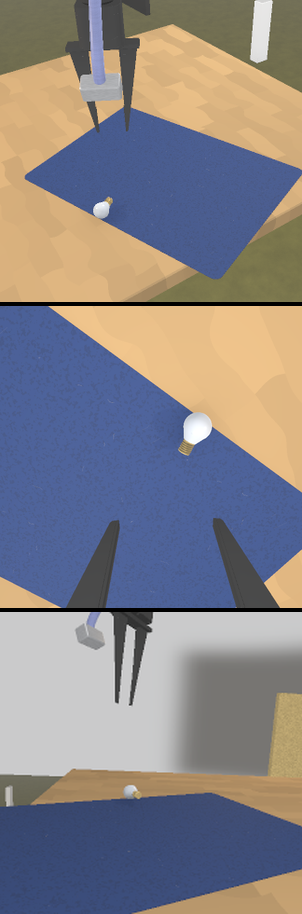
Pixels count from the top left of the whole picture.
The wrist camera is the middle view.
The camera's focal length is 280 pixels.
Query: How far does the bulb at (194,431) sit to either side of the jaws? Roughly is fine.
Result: 3 centimeters right, more or less.
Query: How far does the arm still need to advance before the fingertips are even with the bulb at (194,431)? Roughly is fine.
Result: That'd be 14 centimeters.
